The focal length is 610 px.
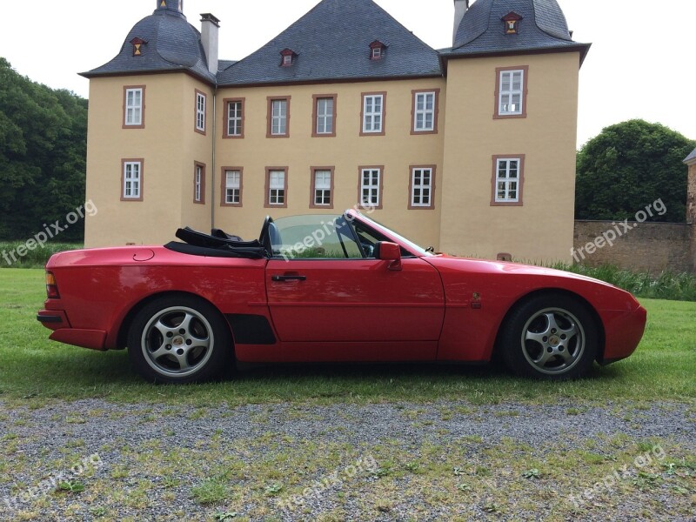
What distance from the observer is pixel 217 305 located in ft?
15.2

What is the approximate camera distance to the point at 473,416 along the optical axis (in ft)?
12.6

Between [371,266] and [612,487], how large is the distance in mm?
2422

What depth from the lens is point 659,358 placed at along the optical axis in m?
5.77

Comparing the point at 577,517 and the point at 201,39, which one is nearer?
the point at 577,517

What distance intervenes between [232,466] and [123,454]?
619 millimetres

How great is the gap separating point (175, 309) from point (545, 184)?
72.5 feet

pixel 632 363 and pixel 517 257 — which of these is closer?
pixel 632 363

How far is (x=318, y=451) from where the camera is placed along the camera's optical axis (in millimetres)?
3162

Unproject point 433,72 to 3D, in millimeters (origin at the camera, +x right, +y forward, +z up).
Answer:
(3795, 26984, 8341)

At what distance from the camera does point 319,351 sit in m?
4.72

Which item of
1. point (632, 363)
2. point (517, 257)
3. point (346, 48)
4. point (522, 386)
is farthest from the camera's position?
point (346, 48)

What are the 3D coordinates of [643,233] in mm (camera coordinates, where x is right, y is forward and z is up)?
(16268, 33562, 1509)

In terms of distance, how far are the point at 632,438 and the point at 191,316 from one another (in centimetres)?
310

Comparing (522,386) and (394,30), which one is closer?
(522,386)

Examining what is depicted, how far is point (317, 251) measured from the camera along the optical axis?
4.81m

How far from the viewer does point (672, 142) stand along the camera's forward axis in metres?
49.3

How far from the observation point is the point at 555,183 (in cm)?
2436

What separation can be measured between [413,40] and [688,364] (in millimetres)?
26137

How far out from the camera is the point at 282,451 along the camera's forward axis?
315 cm

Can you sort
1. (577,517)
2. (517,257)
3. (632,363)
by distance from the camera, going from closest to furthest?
1. (577,517)
2. (632,363)
3. (517,257)

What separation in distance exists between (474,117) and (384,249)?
71.0 feet

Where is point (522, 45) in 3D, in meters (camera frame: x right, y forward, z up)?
(6.96, 24.31, 8.59)
